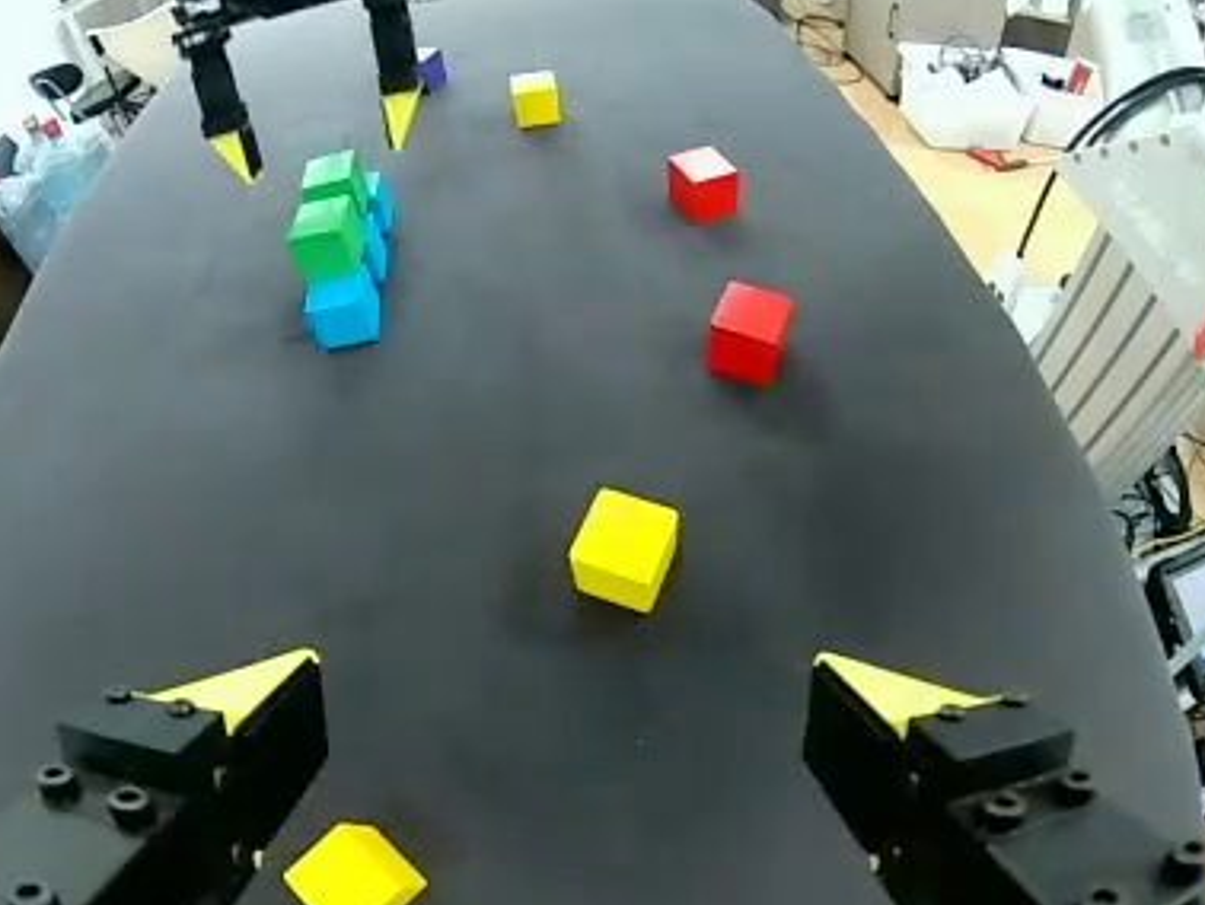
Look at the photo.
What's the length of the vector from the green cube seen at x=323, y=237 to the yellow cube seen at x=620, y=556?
around 20.8 cm

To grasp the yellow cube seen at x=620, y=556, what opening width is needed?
around 3.2 cm

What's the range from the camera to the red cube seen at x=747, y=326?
around 28.0 cm

